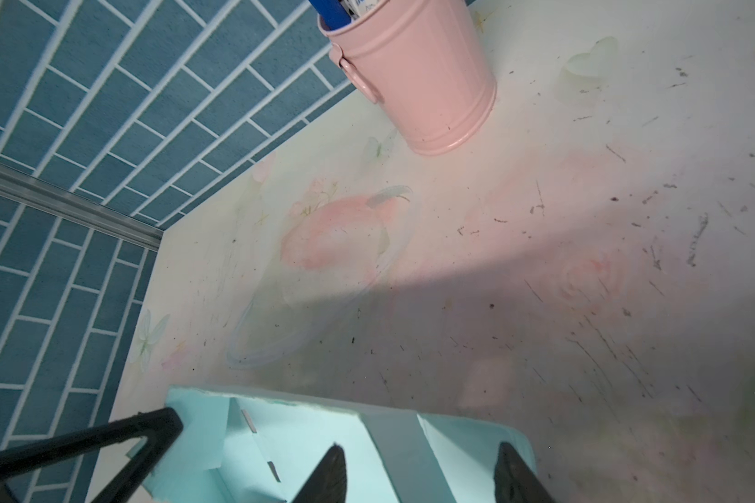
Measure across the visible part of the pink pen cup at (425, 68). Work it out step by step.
True size ≈ 9.6 cm
Endpoints: (362, 93), (481, 48)
Size in the image = √((481 − 362)² + (93 − 48)²) = 127 px
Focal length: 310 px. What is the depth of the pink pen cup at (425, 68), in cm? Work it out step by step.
Depth = focal length × true size ÷ size in the image = 310 × 9.6 ÷ 127 = 23.4 cm
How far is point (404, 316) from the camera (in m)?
0.245
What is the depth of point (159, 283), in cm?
55.2
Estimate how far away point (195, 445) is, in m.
0.185
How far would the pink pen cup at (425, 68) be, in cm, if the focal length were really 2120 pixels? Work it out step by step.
Depth = focal length × true size ÷ size in the image = 2120 × 9.6 ÷ 127 = 160.3 cm
